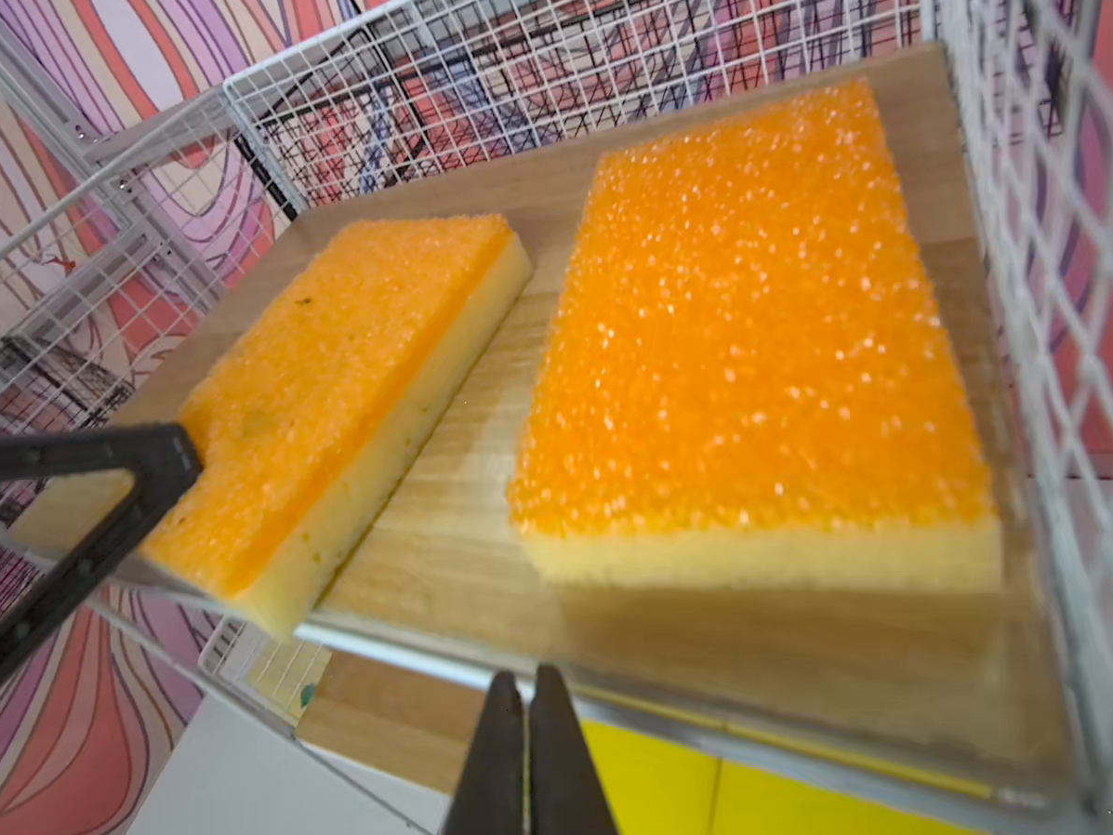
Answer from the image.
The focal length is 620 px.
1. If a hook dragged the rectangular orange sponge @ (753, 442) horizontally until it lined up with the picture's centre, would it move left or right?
left
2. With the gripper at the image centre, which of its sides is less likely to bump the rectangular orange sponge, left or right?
left
